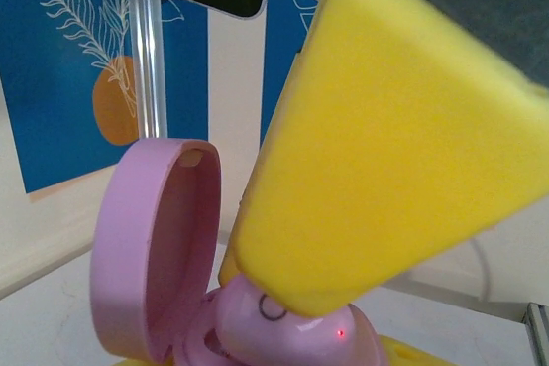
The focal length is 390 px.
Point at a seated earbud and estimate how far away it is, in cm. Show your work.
Location: (296, 348)
Edge pixels: (216, 312), (350, 353)
Apparent size = √((350 - 216)² + (353 - 312)²) = 140 px
Physical size ≈ 2.2 cm
Distance = focal length · physical size / apparent size = 390 · 2.2 / 140 = 6.1 cm
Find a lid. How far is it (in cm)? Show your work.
Location: (153, 170)
Edge pixels: (135, 358), (172, 139)
Apparent size = √((172 - 135)² + (358 - 139)²) = 222 px
Physical size ≈ 3.5 cm
Distance = focal length · physical size / apparent size = 390 · 3.5 / 222 = 6.1 cm
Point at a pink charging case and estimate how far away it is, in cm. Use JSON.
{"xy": [135, 294], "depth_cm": 5.1}
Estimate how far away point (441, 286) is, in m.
0.673
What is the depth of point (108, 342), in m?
0.057
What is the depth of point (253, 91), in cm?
68.9
